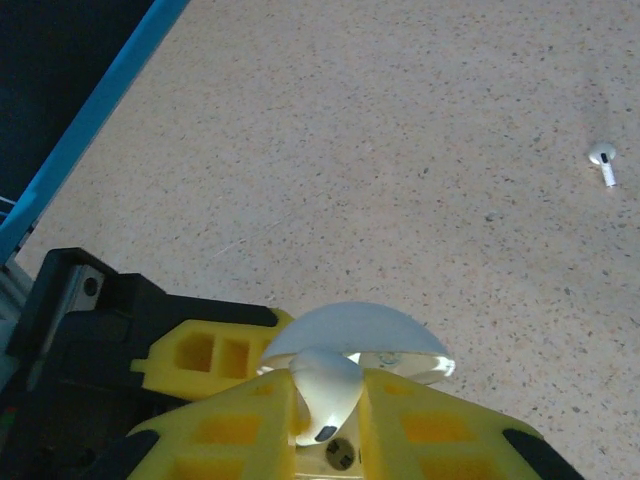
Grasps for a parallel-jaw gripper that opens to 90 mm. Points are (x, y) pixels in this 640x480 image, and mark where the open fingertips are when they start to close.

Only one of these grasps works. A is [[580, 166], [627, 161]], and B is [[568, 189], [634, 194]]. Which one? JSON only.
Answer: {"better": "A", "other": "slips"}

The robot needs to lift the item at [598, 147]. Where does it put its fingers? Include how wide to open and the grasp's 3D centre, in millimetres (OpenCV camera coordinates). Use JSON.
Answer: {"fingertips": [[571, 164], [634, 165]], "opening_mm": 37, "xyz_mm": [199, -56, 275]}

